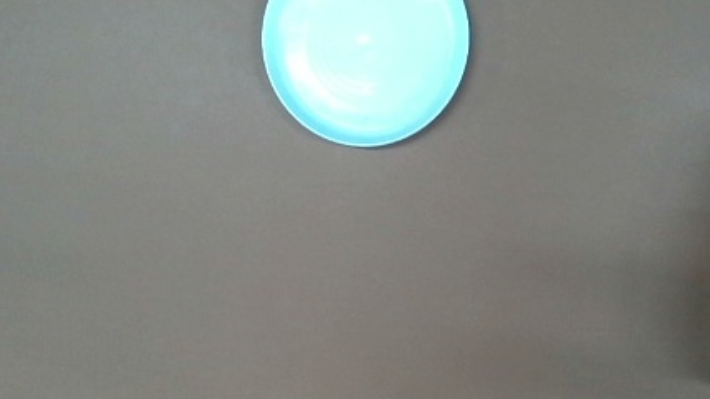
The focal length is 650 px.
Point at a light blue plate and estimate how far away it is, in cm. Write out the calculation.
Pixel: (364, 24)
Endpoints: (262, 38), (469, 38)
Apparent size = 469 − 262 = 207 px
Physical size ≈ 18.5 cm
Distance from the camera = focal length × physical size ÷ apparent size = 650 × 18.5 ÷ 207 = 58.1 cm
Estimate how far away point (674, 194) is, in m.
0.595
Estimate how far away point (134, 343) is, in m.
0.658
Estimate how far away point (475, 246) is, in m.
0.617
